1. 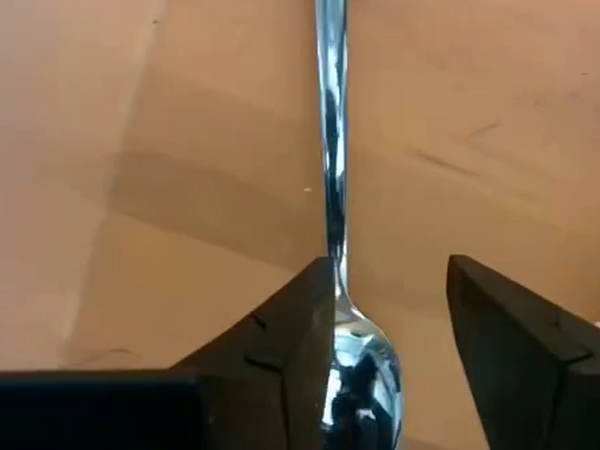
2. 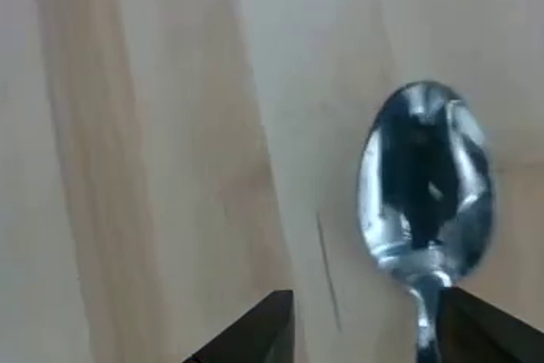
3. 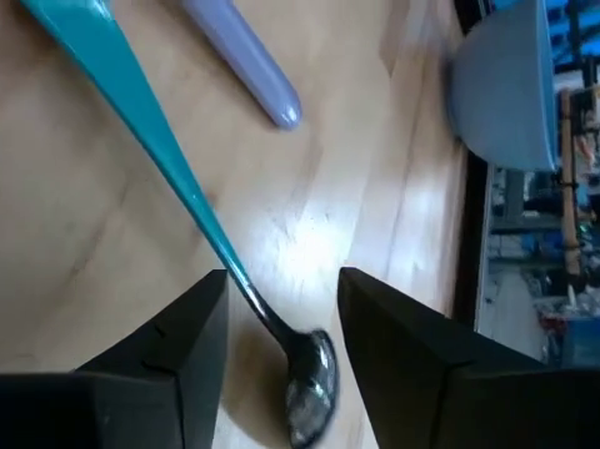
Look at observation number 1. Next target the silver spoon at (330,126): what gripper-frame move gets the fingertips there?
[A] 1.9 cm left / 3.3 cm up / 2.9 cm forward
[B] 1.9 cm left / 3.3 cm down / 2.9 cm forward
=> A
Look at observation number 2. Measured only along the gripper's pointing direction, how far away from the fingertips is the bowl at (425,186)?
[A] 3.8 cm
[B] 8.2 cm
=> A
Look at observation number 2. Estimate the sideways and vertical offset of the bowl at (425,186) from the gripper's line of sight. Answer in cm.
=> 1.6 cm right / 1.8 cm up
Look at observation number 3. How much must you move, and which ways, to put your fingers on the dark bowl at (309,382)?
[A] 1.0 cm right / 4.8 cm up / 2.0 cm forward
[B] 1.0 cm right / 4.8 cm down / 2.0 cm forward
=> B
